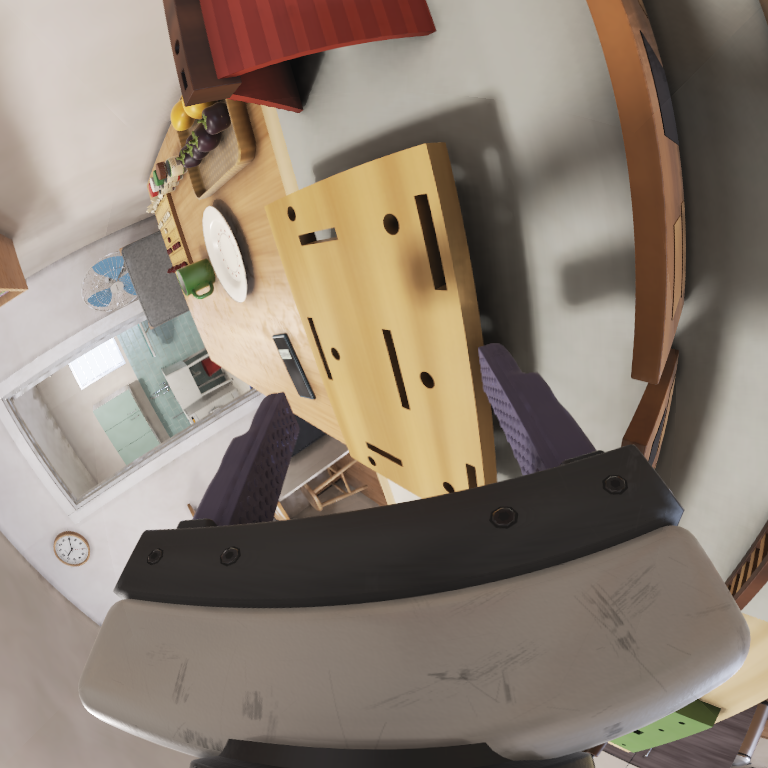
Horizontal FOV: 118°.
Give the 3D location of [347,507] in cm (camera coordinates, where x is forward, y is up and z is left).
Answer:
(309.5, -107.1, 31.7)

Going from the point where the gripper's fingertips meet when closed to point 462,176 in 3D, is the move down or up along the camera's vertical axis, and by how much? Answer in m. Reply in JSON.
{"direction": "up", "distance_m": 0.103}

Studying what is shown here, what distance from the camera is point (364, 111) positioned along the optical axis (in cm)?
17.4

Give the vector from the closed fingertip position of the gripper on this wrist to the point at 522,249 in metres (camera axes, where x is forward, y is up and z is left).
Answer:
(0.004, 0.065, -0.064)

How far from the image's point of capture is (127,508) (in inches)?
84.74

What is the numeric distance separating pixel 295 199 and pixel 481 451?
0.176m

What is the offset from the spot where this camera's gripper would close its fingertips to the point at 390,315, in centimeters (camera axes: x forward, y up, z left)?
(3.3, 3.7, -0.3)

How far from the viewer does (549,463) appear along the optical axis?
0.080 metres

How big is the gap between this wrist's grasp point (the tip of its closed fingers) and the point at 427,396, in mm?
50

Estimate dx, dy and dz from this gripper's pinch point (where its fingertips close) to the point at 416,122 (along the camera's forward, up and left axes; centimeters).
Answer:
(0.4, 13.6, -1.7)

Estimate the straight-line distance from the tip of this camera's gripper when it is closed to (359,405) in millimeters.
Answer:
113

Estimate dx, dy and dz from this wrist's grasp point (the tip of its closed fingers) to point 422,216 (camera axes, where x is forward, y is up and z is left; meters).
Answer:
(-0.012, 0.071, -0.016)

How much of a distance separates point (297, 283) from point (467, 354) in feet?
0.456

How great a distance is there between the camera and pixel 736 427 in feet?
0.354

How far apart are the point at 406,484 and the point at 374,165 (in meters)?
0.215

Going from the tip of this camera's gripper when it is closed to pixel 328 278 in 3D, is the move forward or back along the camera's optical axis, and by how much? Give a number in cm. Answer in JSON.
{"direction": "forward", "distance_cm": 5.9}

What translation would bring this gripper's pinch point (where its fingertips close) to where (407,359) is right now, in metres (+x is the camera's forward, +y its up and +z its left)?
(0.041, 0.015, -0.012)

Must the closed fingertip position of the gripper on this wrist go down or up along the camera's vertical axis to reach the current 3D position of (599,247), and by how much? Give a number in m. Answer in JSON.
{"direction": "up", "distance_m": 0.058}

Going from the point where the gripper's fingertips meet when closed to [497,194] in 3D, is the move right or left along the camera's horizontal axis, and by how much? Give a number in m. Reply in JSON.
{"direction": "right", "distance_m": 0.052}

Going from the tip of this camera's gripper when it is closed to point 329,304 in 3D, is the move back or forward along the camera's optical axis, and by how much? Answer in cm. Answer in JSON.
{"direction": "forward", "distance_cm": 7.3}
